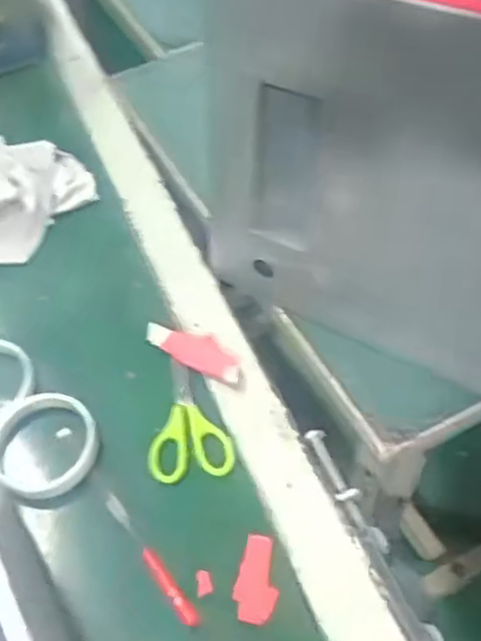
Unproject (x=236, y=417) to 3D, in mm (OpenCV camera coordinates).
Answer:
(-5, 77, 594)

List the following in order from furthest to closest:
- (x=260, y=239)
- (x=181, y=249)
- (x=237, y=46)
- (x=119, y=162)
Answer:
(x=119, y=162)
(x=181, y=249)
(x=260, y=239)
(x=237, y=46)

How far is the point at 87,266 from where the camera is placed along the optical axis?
68.9 centimetres

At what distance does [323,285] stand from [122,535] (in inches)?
9.94

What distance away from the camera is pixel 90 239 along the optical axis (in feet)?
2.336

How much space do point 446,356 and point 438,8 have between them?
0.282 metres

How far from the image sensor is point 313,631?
495 millimetres

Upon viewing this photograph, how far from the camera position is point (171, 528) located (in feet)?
1.764

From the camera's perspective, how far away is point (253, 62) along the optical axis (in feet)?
1.560

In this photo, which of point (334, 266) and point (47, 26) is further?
point (47, 26)

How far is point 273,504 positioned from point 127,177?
38.1 cm

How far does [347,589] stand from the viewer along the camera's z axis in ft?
1.651

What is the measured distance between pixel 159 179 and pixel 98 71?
0.710ft

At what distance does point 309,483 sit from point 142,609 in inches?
5.85

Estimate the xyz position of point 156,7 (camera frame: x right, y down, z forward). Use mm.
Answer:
(-138, -518, 1150)

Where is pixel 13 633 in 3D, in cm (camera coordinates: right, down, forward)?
(-11.2, 15.3, 36.0)

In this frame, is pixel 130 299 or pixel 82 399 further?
pixel 130 299

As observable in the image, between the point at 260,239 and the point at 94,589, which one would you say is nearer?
the point at 94,589

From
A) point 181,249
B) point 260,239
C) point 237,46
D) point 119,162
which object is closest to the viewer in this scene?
point 237,46

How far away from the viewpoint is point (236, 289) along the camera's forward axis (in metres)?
0.683

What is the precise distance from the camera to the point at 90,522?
1.752ft

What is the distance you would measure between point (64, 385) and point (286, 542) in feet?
0.728

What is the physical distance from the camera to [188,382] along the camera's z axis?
23.97 inches
